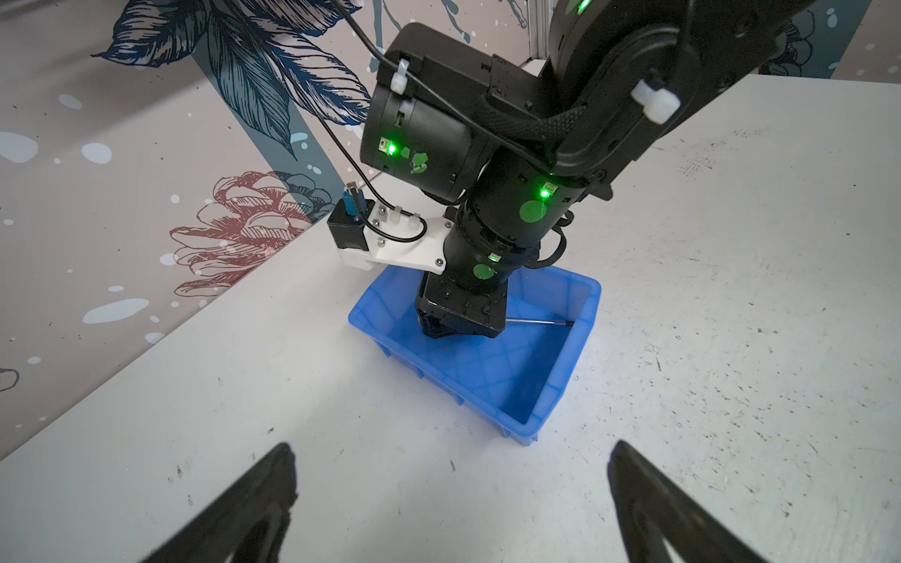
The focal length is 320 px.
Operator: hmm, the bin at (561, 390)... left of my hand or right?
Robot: For alignment with the bin at (561, 390), the direction of travel is right.
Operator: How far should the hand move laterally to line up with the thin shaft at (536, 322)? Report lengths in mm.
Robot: The lateral move that lines the hand up with the thin shaft at (536, 322) is 90 millimeters right.
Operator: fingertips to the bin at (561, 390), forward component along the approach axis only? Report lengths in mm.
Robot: Along the gripper's pointing direction, the bin at (561, 390) lies ahead of the fingertips by 97 millimeters.
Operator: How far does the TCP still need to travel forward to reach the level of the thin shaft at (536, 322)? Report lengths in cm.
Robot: Ignoring sideways offset, the thin shaft at (536, 322) is ahead of the fingertips along the gripper's axis by 19.7 centimeters.
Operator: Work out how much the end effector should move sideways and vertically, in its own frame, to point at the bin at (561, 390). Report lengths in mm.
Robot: To line the gripper up with the bin at (561, 390) in its own frame, it should move 79 millimeters right and 74 millimeters down.
